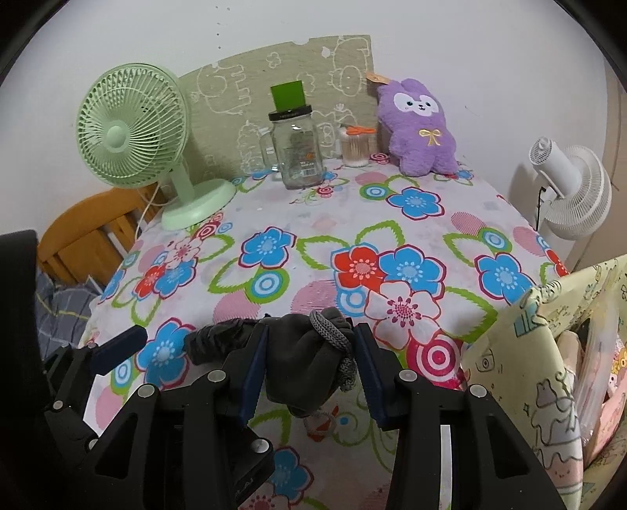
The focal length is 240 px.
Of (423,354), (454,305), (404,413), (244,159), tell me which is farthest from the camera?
(244,159)

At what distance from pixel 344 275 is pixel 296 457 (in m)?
0.173

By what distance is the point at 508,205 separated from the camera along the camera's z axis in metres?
0.283

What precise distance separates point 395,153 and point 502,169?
41.9 cm

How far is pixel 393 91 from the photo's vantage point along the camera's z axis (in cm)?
34.7

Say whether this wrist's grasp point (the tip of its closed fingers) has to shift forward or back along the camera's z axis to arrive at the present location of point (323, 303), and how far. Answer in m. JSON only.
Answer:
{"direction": "forward", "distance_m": 0.093}

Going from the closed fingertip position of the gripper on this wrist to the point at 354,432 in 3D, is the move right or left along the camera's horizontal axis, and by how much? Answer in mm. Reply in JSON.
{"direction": "right", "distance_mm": 29}

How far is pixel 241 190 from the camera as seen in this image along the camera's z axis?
17.90 inches

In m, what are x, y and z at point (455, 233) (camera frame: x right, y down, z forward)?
(0.177, -0.044, 0.258)

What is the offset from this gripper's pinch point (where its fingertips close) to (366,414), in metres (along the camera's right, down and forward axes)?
(0.038, 0.066, 0.016)

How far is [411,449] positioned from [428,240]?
0.829ft

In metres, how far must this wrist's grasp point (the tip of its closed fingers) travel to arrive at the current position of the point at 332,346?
0.018

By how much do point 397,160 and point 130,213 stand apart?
27.90 inches

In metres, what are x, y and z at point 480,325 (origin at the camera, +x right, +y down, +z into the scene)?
(0.148, 0.050, 0.170)

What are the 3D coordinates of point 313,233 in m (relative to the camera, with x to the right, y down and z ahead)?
(0.003, -0.045, 0.303)

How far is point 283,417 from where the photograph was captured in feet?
0.503

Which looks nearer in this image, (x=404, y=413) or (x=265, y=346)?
(x=404, y=413)

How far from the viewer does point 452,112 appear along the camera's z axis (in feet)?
1.335

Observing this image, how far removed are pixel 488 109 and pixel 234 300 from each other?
27.40 inches

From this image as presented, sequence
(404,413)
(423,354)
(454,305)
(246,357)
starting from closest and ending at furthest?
(404,413) < (246,357) < (423,354) < (454,305)

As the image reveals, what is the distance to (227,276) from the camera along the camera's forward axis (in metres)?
0.276

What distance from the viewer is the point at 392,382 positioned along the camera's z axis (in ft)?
0.243

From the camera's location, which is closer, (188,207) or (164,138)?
(164,138)

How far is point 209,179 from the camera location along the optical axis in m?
0.520

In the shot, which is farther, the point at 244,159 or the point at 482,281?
the point at 244,159

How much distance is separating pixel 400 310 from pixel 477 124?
56.3 centimetres

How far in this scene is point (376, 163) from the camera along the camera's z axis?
17.42 inches
